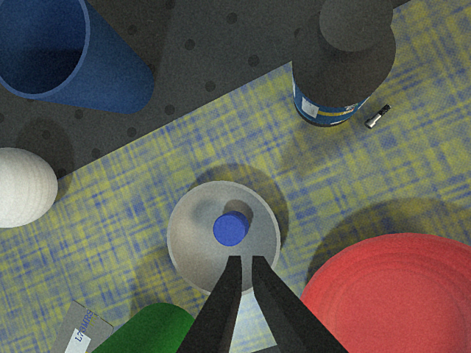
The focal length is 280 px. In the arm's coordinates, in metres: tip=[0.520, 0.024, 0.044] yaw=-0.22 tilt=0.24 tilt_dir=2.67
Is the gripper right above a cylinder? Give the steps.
Cylinder: at (230, 228)
Where the gripper would land: (263, 236)
Error right in the picture ~ -0.025 m
Error up in the picture ~ 0.010 m
Picture right, in the arm's axes = (cos(yaw), sin(yaw)) = (cos(-0.22), sin(-0.22)) = (0.976, -0.218)
Picture up, in the arm's axes = (-sin(yaw), cos(yaw)) = (0.218, 0.976)
Move = error right * picture right + error up * picture up = -0.025 * (0.976, -0.218) + 0.010 * (0.218, 0.976) = (-0.022, 0.015) m
New position = tip + move = (0.520, 0.024) + (-0.022, 0.015) = (0.498, 0.039) m
Length of the move = sqrt((-0.022)**2 + 0.015**2) = 0.027 m
Lined up (within 0.02 m)? 0.027 >= 0.02, so no
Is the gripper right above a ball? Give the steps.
Ball: at (24, 187)
Where the gripper would land: (263, 236)
Error right in the picture ~ -0.200 m
Error up in the picture ~ 0.039 m
Picture right, in the arm's axes = (cos(yaw), sin(yaw)) = (cos(-0.22), sin(-0.22)) = (0.976, -0.218)
Picture up, in the arm's axes = (-sin(yaw), cos(yaw)) = (0.218, 0.976)
Move = error right * picture right + error up * picture up = -0.200 * (0.976, -0.218) + 0.039 * (0.218, 0.976) = (-0.187, 0.082) m
New position = tip + move = (0.520, 0.024) + (-0.187, 0.082) = (0.333, 0.106) m
Length of the move = sqrt((-0.187)**2 + 0.082**2) = 0.204 m
Lined up (within 0.02 m)? 0.204 >= 0.02, so no
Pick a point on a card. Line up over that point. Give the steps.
Card: at (81, 331)
Where the gripper would land: (263, 236)
Error right in the picture ~ -0.186 m
Error up in the picture ~ -0.111 m
Picture right, in the arm's axes = (cos(yaw), sin(yaw)) = (cos(-0.22), sin(-0.22)) = (0.976, -0.218)
Picture up, in the arm's axes = (-sin(yaw), cos(yaw)) = (0.218, 0.976)
Move = error right * picture right + error up * picture up = -0.186 * (0.976, -0.218) + (-0.111) * (0.218, 0.976) = (-0.206, -0.068) m
New position = tip + move = (0.520, 0.024) + (-0.206, -0.068) = (0.314, -0.044) m
Length of the move = sqrt((-0.206)**2 + (-0.068)**2) = 0.217 m
Lined up already (within 0.02 m)? 0.217 >= 0.02, so no
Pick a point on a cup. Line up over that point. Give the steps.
Cup: at (57, 49)
Where the gripper would land: (263, 236)
Error right in the picture ~ -0.167 m
Error up in the picture ~ 0.153 m
Picture right, in the arm's axes = (cos(yaw), sin(yaw)) = (cos(-0.22), sin(-0.22)) = (0.976, -0.218)
Picture up, in the arm's axes = (-sin(yaw), cos(yaw)) = (0.218, 0.976)
Move = error right * picture right + error up * picture up = -0.167 * (0.976, -0.218) + 0.153 * (0.218, 0.976) = (-0.130, 0.186) m
New position = tip + move = (0.520, 0.024) + (-0.130, 0.186) = (0.390, 0.210) m
Length of the move = sqrt((-0.130)**2 + 0.186**2) = 0.227 m
Lined up already (within 0.02 m)? 0.227 >= 0.02, so no
